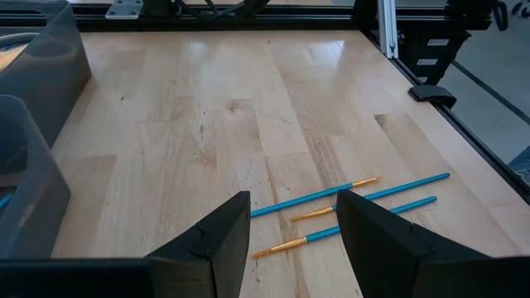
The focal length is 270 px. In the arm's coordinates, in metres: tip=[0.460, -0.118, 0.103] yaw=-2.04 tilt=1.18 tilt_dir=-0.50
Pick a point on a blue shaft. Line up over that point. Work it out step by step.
Blue shaft: pixel (332, 231)
Where the gripper would land: (271, 293)
Error right in the image ≈ 0.048 m
Error up in the image ≈ 0.046 m
Image right, in the arm's axes = (cos(yaw), sin(yaw)) = (cos(-2.04), sin(-2.04)) = (-0.452, -0.892)
Image up, in the arm's axes = (-sin(yaw), cos(yaw)) = (0.892, -0.452)
Move = error right × image right + error up × image up = 0.048 × (-0.452, -0.892) + 0.046 × (0.892, -0.452) = (0.019, -0.064) m
New position = tip + move = (0.460, -0.118) + (0.019, -0.064) = (0.479, -0.182) m
Length of the move = √(0.019² + (-0.064)²) = 0.067 m
Lined up before moving (within 0.02 m)? 0.067 ≥ 0.02, so no
